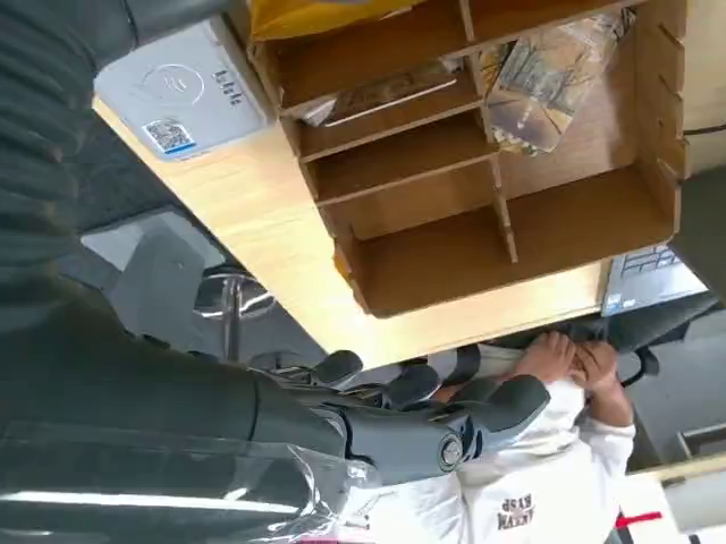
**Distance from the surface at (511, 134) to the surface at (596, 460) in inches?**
41.1 inches

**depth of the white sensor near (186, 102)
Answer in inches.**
11.7 inches

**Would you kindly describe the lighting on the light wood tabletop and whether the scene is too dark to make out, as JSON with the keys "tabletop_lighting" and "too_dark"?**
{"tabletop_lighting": "bright", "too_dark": false}

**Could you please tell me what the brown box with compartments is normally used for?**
It is normally used for storing small items and keeping them sorted.

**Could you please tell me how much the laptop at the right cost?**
I'm sorry, but I can't tell the laptop's price from a photo.

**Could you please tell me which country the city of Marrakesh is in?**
Morocco

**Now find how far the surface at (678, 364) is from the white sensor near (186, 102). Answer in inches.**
126.3 inches

